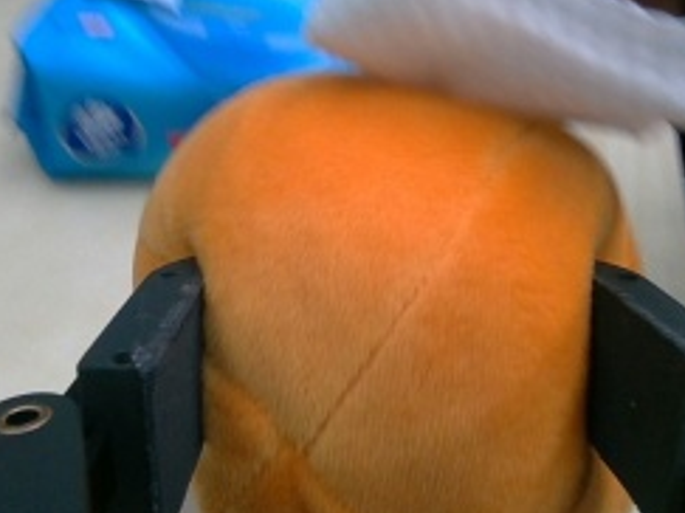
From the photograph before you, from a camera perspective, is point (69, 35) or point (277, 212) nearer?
point (277, 212)

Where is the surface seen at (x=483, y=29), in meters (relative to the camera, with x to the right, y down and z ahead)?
(0.021, -0.033, 0.089)

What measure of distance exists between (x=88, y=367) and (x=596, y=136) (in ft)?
1.220

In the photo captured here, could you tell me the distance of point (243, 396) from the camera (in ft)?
0.270

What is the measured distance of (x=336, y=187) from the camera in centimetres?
9.6

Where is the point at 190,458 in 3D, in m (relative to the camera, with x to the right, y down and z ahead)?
(-0.020, 0.027, 0.081)

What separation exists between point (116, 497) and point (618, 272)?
74mm

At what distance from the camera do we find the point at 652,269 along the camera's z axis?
0.930ft

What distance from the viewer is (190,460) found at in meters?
0.081

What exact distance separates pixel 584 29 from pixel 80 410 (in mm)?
79

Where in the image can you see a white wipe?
[556,38]

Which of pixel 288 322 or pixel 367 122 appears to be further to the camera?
pixel 367 122

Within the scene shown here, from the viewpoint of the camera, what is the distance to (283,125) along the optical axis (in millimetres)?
90

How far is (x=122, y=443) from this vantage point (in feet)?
0.220

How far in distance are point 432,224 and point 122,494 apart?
0.052 m

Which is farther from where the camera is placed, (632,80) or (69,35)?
(69,35)

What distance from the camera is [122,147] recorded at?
27.3cm

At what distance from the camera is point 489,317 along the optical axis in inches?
3.01

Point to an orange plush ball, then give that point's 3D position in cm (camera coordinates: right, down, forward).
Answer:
(401,328), at (0.7, 0.9, 7.5)
